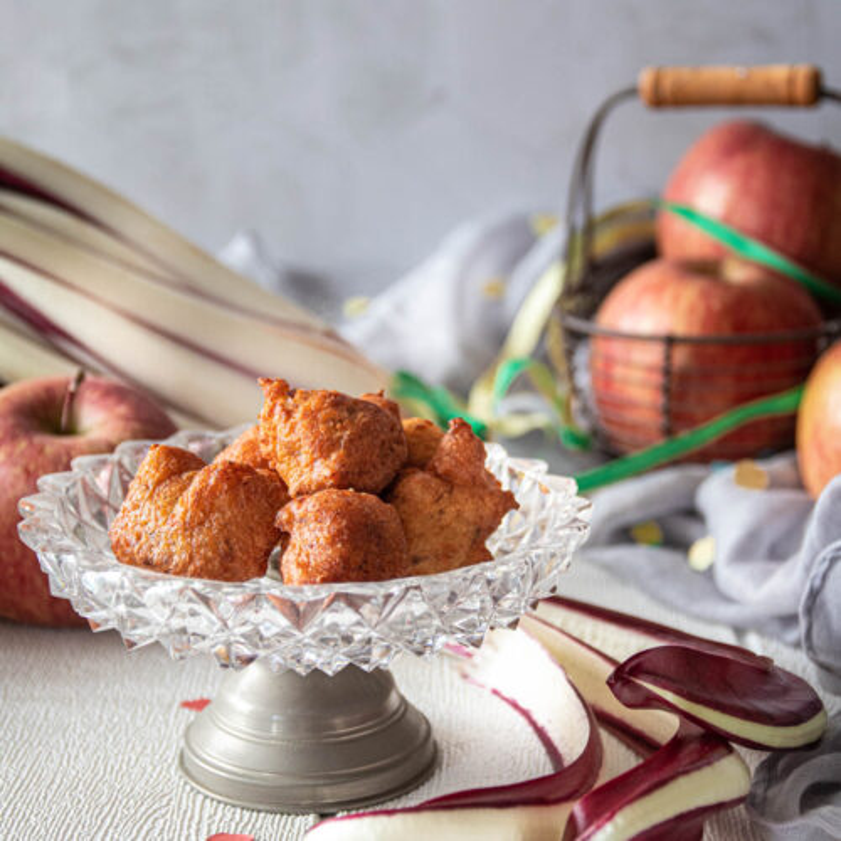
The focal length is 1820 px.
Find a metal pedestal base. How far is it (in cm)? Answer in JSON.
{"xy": [308, 742], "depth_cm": 50.2}
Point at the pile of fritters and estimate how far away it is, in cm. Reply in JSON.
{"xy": [315, 495], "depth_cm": 47.8}
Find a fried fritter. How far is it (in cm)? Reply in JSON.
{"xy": [199, 517], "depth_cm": 47.9}
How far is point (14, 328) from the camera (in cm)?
71.7
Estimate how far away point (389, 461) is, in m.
0.501
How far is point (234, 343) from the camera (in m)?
0.739
